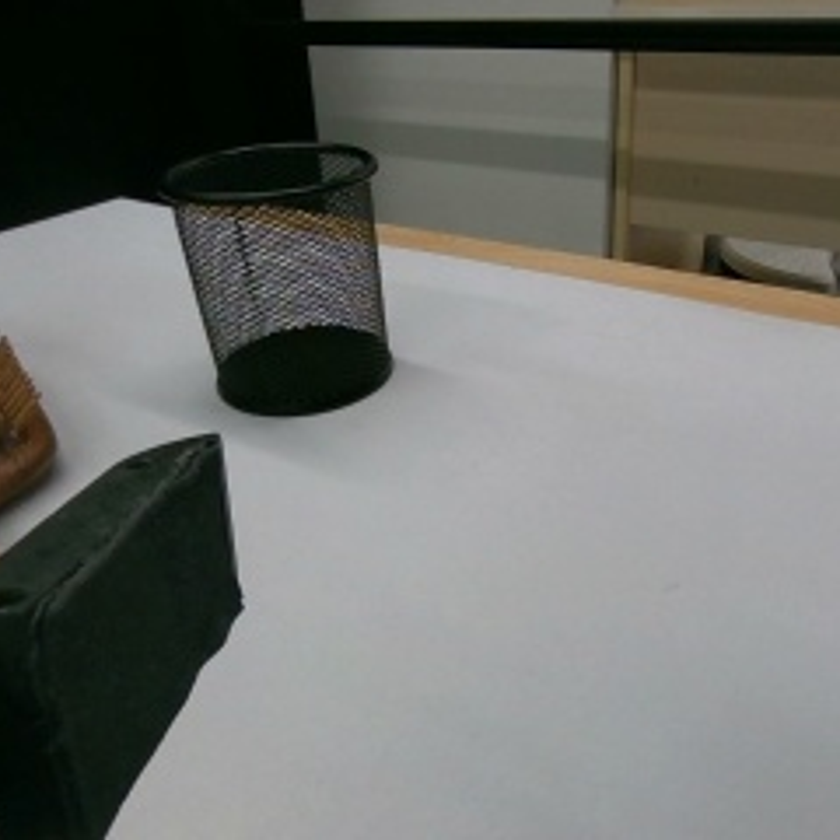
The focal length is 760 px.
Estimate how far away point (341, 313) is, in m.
0.32
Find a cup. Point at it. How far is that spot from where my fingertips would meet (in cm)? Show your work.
Where the fingertips would meet: at (555, 463), depth ≈ 11.2 cm
Cup: at (271, 201), depth ≈ 28.2 cm
Forward = object depth − fingertip depth = 28.2 − 11.2 = 17.0 cm
Right of the fingertips ≈ -9.2 cm
Down from the fingertips ≈ -8.8 cm
Total distance = √(forward² + right² + down²) = √(17.0² + (-9.2)² + (-8.8)²) = 21.2 cm
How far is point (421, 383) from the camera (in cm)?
35.6
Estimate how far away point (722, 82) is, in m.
1.33
